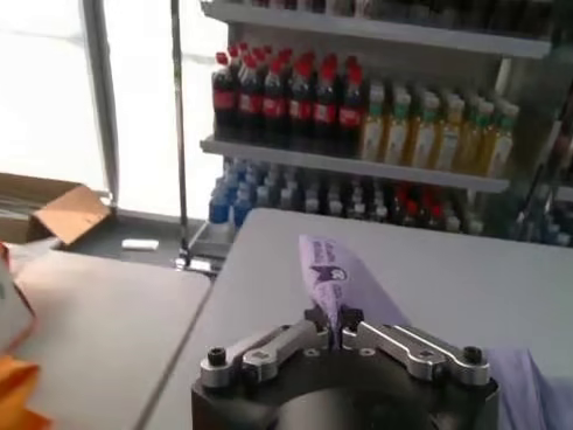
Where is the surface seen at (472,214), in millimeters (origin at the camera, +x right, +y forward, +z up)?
(588, 1182, 2)

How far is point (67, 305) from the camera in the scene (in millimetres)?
391

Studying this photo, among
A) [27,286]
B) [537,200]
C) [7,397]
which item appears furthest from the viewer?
[537,200]

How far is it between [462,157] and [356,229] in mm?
657

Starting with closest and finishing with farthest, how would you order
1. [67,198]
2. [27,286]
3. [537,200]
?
1. [27,286]
2. [537,200]
3. [67,198]

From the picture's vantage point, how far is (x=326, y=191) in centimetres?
129.6

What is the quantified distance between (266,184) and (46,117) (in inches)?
52.20

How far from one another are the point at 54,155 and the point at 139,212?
0.487 metres

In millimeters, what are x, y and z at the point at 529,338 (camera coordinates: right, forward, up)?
(264, 398, -133)

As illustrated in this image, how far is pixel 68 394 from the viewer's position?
1.003 feet

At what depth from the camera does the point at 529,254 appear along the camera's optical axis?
1.819ft

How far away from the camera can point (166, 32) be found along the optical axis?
63.64 inches

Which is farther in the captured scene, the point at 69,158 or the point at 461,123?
the point at 69,158

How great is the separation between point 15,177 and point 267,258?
78.92 inches

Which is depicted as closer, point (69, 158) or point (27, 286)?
point (27, 286)

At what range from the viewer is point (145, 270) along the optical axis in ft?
1.479

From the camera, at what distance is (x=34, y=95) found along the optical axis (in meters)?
1.856

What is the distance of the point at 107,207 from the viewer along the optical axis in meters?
2.016

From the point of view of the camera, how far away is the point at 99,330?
36.7cm

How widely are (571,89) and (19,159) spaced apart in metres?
2.310

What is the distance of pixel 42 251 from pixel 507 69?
1367 mm

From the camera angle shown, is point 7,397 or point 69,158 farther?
point 69,158

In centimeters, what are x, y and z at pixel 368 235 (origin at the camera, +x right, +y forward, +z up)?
(12.2, 56.8, -3.0)
